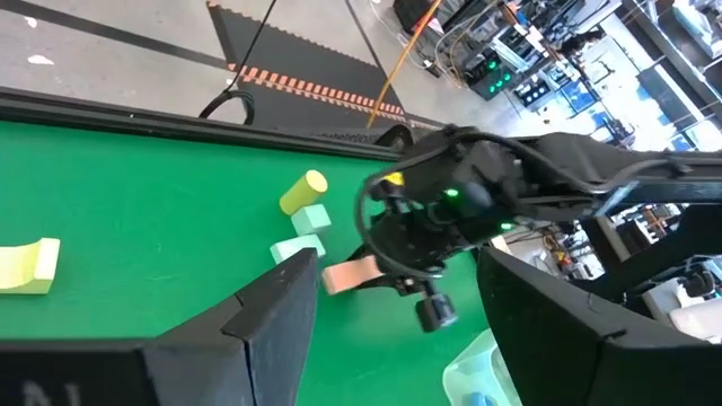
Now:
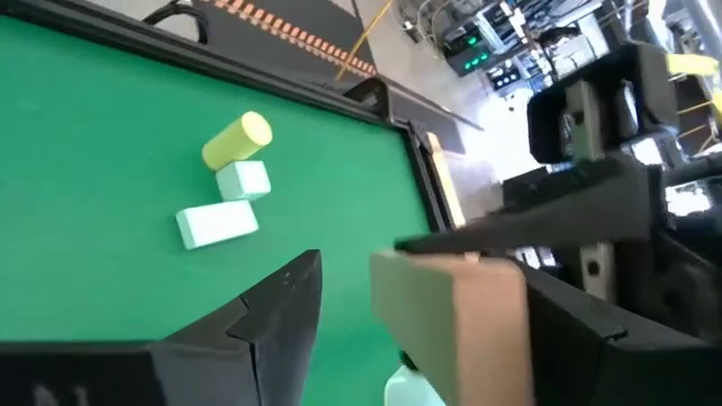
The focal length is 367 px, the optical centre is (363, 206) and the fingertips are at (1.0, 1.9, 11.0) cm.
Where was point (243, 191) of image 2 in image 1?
[311, 227]
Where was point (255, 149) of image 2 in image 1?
[317, 196]
